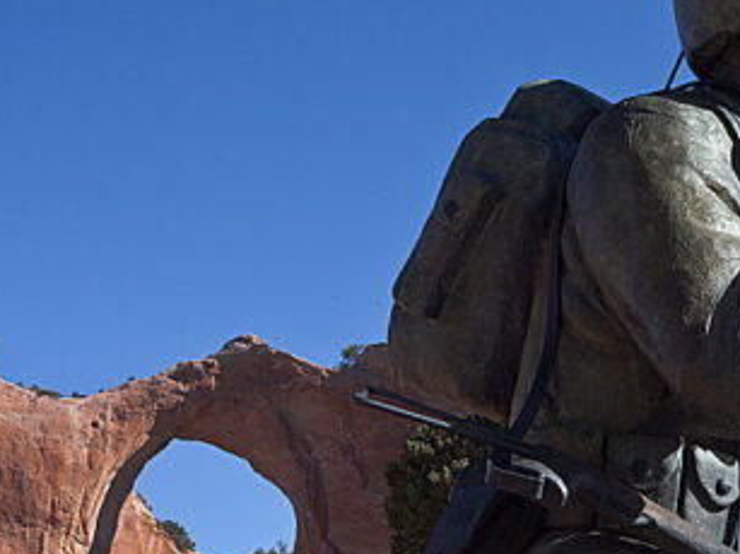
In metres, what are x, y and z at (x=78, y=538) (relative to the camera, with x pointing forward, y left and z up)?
(42.58, 7.51, -6.74)

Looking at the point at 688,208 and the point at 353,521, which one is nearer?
the point at 688,208

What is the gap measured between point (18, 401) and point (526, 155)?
41.9 m

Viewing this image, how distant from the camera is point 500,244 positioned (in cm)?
279

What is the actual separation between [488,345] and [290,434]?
4124 centimetres

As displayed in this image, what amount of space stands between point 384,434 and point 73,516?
8.34 meters

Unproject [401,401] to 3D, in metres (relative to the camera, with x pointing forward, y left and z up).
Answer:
(2.51, -0.05, -0.19)

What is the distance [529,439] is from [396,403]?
0.78 ft

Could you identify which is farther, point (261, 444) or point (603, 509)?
point (261, 444)

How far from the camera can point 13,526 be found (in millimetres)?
42021

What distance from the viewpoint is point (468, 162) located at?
2823 millimetres

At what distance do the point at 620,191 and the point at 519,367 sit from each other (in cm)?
44

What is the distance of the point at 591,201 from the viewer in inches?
101

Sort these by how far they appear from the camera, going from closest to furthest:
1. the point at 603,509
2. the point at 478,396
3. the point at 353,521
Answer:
the point at 603,509 < the point at 478,396 < the point at 353,521

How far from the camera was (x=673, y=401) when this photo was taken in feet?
8.41

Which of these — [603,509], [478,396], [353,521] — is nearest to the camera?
[603,509]

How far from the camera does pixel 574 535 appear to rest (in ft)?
8.15

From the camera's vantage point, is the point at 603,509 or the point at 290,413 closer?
the point at 603,509

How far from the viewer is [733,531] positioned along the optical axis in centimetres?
251

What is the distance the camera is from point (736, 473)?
2.56 metres

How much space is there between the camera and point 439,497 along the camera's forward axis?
22.3 m

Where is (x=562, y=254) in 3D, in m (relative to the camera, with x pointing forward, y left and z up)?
(2.69, -0.32, 0.04)

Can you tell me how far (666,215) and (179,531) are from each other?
61.4 metres
